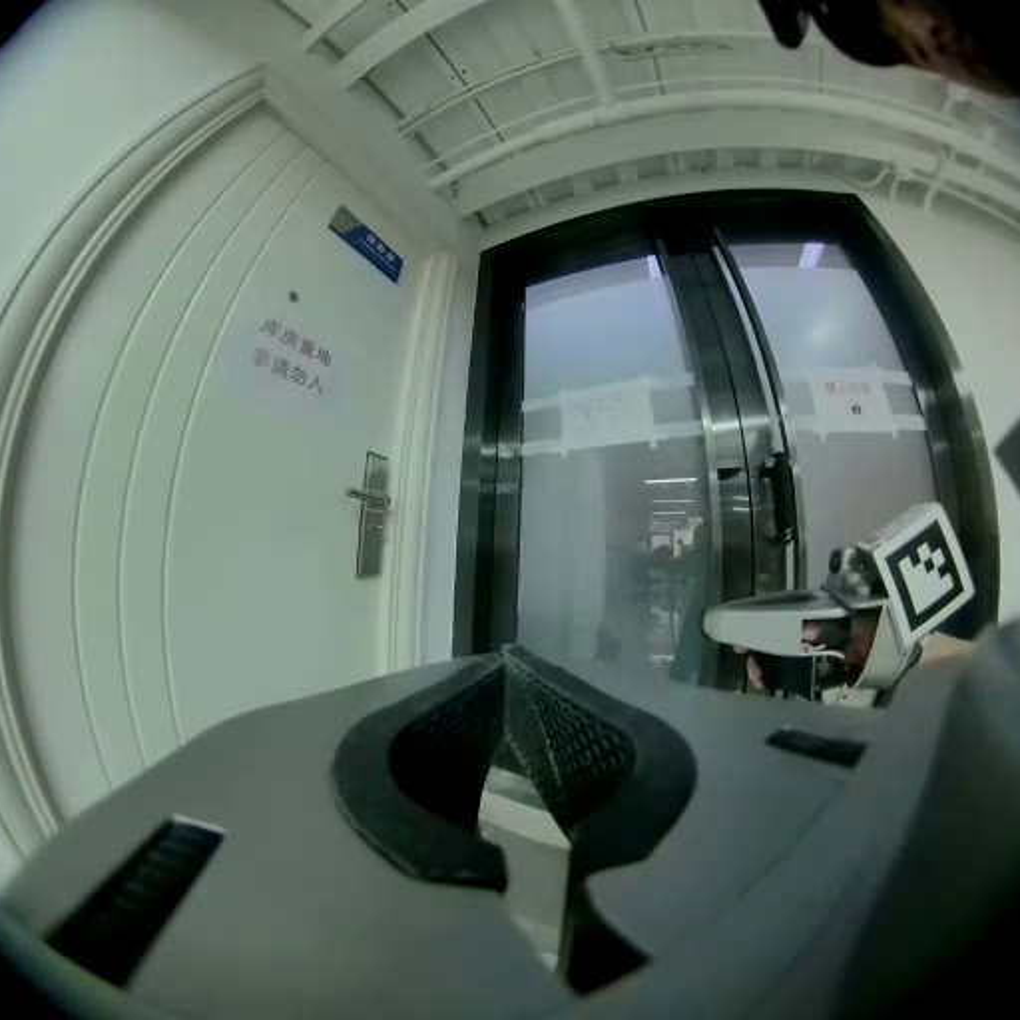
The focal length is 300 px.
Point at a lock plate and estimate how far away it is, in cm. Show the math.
Position in the image: (369, 512)
Edge pixels: (366, 455), (372, 576)
Size in pixels = sqrt((372 - 366)**2 + (576 - 455)**2) = 121 px
Physical size ~ 33.0 cm
Depth = focal length * physical size / size in pixels = 300 * 33.0 / 121 = 81.8 cm
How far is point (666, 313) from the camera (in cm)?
92.7
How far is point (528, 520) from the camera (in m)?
1.086
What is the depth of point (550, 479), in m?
1.069
